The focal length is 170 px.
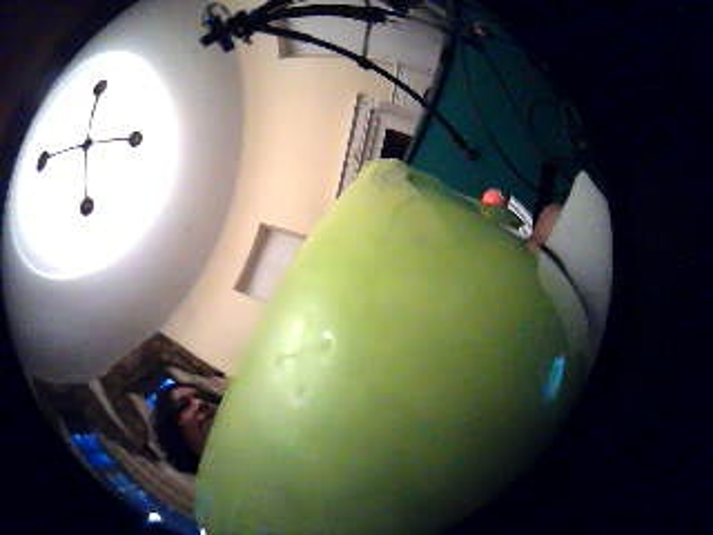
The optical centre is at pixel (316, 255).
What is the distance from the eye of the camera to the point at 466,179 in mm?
361

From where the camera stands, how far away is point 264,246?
12.112 feet

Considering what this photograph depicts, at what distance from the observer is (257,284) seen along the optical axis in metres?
3.402
